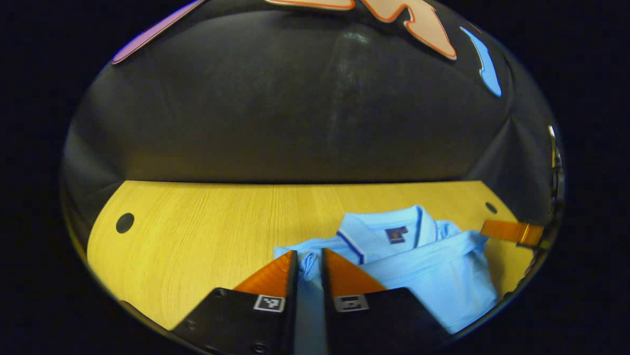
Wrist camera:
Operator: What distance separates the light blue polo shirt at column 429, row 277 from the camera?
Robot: around 13.0 cm
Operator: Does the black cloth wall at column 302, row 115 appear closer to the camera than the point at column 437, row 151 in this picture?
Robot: yes
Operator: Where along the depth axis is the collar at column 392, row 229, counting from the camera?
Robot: around 20.4 cm
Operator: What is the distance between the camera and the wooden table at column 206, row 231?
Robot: around 18.1 cm
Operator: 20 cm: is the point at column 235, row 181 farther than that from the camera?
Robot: yes
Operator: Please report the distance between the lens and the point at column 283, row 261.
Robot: around 11.7 cm
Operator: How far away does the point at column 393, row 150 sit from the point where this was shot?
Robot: around 26.0 cm
